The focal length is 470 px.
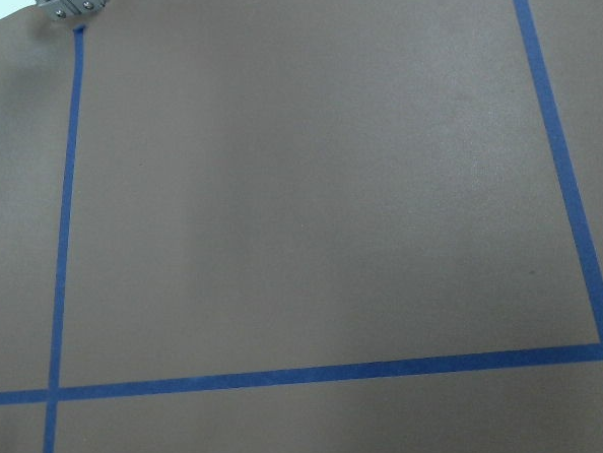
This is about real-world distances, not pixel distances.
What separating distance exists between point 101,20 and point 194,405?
386 mm

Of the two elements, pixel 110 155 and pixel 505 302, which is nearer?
pixel 505 302

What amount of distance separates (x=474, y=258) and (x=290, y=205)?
5.39 inches

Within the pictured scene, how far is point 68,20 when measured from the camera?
48.4cm

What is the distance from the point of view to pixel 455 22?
0.367m

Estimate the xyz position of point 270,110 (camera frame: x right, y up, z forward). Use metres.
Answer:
(-0.026, 0.096, 0.389)

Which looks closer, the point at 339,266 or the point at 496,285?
the point at 496,285

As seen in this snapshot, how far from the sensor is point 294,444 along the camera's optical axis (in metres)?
0.309

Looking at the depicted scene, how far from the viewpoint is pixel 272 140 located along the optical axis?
381mm

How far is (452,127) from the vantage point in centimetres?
34.4

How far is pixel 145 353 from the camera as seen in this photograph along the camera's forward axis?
0.356m

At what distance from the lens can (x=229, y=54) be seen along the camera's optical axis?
1.368 feet

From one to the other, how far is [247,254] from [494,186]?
184 millimetres

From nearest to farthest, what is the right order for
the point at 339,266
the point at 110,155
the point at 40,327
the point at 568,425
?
the point at 568,425 → the point at 339,266 → the point at 40,327 → the point at 110,155

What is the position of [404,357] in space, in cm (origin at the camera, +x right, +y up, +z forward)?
(6.8, -8.6, 30.8)

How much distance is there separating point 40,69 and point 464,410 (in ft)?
1.629

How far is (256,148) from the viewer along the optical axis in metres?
0.382

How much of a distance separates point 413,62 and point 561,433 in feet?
0.895

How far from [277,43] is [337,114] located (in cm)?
9.2

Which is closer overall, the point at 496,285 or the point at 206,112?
the point at 496,285

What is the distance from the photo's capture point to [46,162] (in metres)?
0.438

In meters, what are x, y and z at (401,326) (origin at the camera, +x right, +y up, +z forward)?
(0.067, -0.067, 0.313)

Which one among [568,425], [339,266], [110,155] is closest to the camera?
[568,425]
